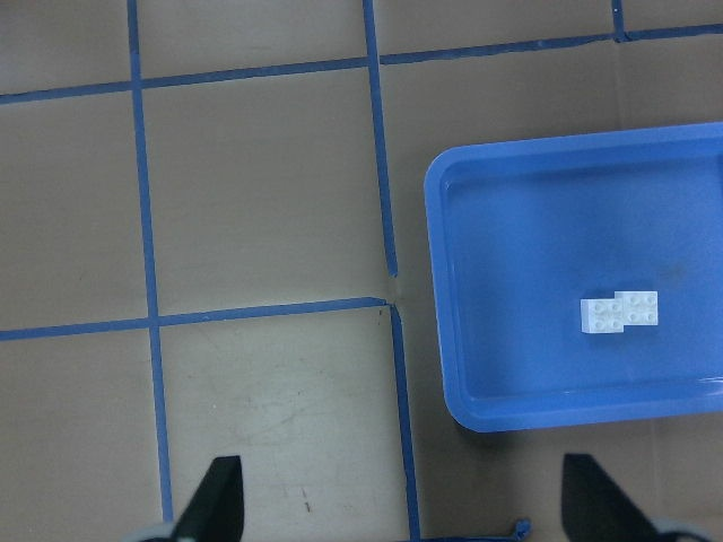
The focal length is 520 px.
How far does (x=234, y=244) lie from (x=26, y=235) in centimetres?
21.3

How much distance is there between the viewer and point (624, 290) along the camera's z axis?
0.512m

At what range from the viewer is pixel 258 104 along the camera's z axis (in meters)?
0.529

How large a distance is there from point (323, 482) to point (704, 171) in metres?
0.484

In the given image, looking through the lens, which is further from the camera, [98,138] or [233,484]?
[98,138]

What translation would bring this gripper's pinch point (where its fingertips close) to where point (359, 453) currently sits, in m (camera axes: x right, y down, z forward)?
(-0.017, 0.120, 0.355)

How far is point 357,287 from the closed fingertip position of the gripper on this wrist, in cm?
36.4

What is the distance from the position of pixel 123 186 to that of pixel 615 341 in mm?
512

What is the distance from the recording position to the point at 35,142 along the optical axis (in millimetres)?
534

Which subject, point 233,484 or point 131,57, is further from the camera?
point 131,57

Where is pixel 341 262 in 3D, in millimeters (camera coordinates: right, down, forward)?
(-23, -11, 522)

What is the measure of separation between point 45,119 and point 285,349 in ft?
1.117

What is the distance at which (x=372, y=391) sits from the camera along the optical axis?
0.517 meters

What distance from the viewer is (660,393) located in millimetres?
490

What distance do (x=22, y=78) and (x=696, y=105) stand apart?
682mm

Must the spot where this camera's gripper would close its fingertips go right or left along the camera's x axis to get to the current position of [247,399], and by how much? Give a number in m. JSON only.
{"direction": "left", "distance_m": 0.128}

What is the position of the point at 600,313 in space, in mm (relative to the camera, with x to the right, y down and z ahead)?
(222, 38, 493)

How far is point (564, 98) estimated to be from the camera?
52.1cm

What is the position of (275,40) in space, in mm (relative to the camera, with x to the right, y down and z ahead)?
(-91, -237, 531)

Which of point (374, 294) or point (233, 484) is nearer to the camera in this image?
point (233, 484)

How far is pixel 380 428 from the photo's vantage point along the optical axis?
51.5 centimetres

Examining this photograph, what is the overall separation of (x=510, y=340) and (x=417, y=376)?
97 mm

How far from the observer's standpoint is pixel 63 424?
52.4cm

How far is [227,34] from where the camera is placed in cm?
53.3

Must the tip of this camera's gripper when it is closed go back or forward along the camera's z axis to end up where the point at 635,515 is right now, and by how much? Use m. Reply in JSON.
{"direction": "back", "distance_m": 0.048}
